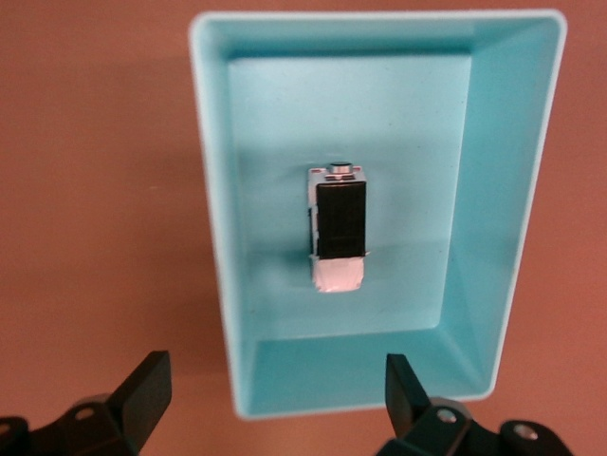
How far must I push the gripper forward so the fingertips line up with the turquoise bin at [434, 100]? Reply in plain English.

Counting only the direction the gripper points, the turquoise bin at [434, 100] is ahead of the jaw tips by 19.5 cm.

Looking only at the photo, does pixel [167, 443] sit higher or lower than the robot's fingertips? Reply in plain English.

In the photo, pixel [167, 443] appears lower than the robot's fingertips.

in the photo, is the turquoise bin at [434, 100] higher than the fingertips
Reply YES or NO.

YES.

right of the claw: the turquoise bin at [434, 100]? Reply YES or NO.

YES

